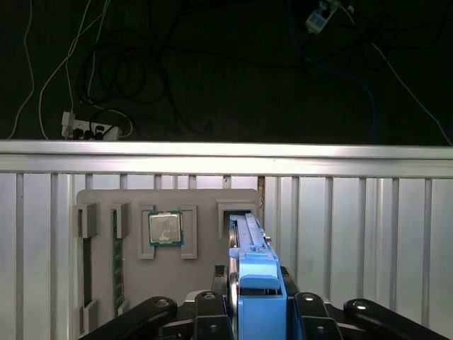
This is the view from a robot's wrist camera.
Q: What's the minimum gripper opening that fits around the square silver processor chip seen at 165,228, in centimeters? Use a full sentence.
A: From the image, the width of the square silver processor chip seen at 165,228 is estimated at 3.5cm.
